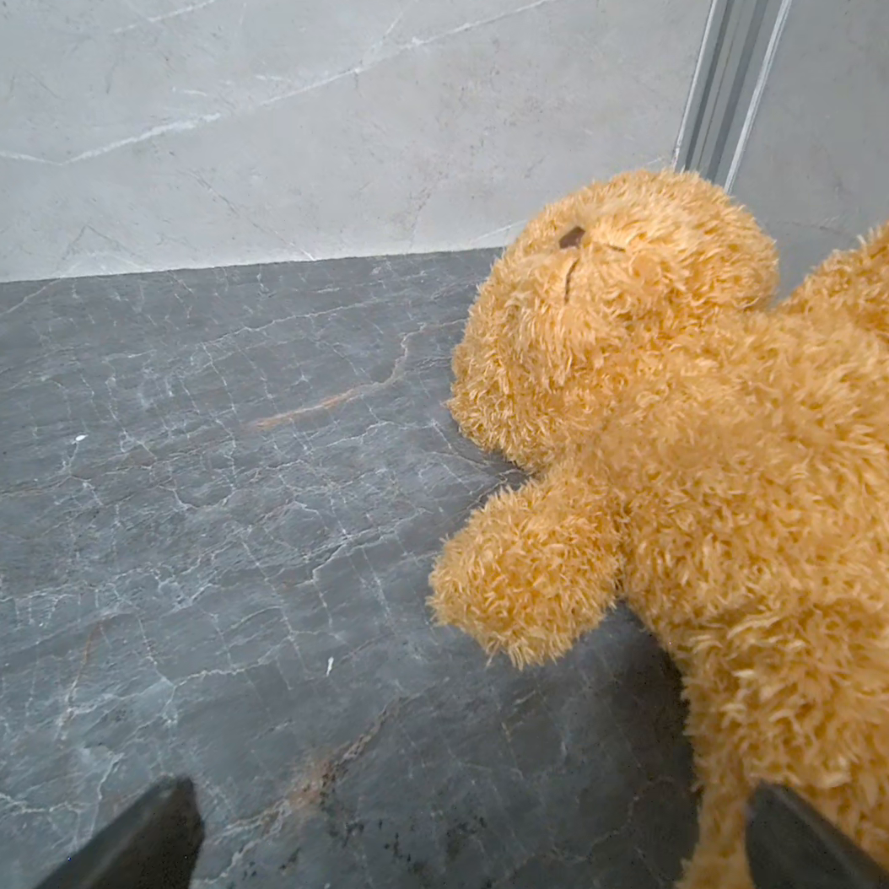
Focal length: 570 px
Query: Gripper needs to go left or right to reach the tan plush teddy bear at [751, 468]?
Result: right
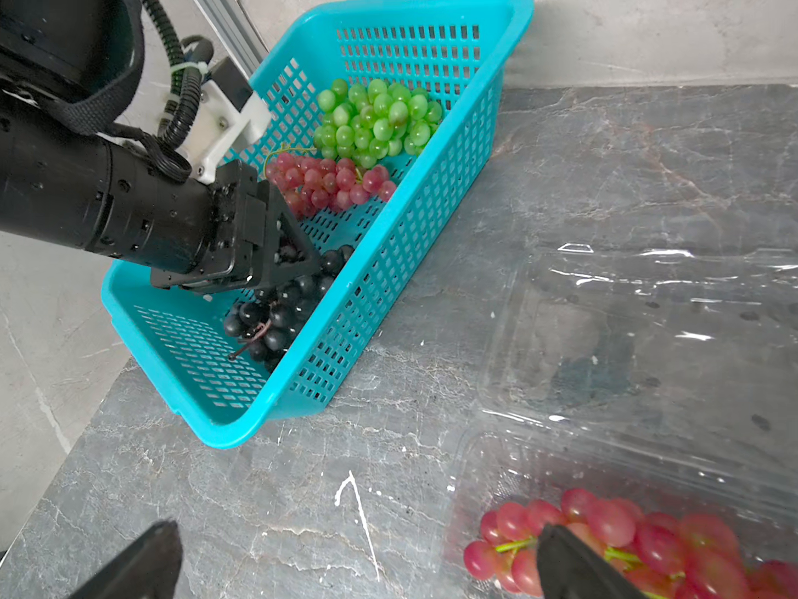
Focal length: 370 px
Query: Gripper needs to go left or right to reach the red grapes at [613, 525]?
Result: right
